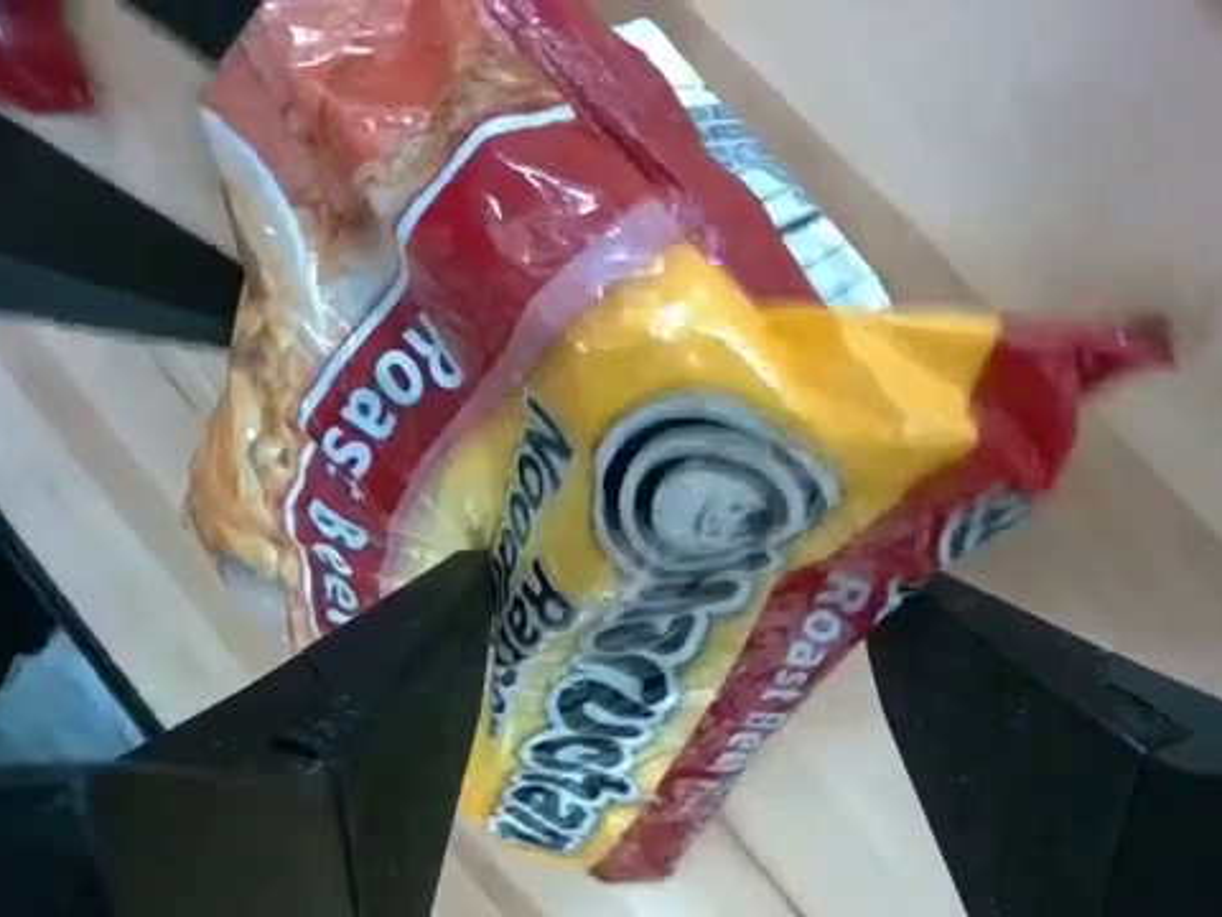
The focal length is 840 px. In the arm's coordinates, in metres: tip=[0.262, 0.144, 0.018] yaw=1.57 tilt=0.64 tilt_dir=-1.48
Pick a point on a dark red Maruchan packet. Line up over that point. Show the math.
Dark red Maruchan packet: pixel (31, 42)
Going straight down, the gripper lands at: (702, 599)
Gap right in the picture ~ -0.160 m
Gap up in the picture ~ 0.072 m
Picture right, in the arm's axes = (cos(yaw), sin(yaw)) = (cos(1.57), sin(1.57)) = (0.001, 1.000)
Picture up, in the arm's axes = (-sin(yaw), cos(yaw)) = (-1.000, 0.001)
Move = gap right * picture right + gap up * picture up = -0.160 * (0.001, 1.000) + 0.072 * (-1.000, 0.001) = (-0.072, -0.160) m
Goal = tip + move = (0.262, 0.144) + (-0.072, -0.160) = (0.190, -0.016) m
Distance to move = sqrt((-0.072)**2 + (-0.160)**2) = 0.175 m
Lined up to begin with (within 0.02 m)? 0.175 >= 0.02, so no
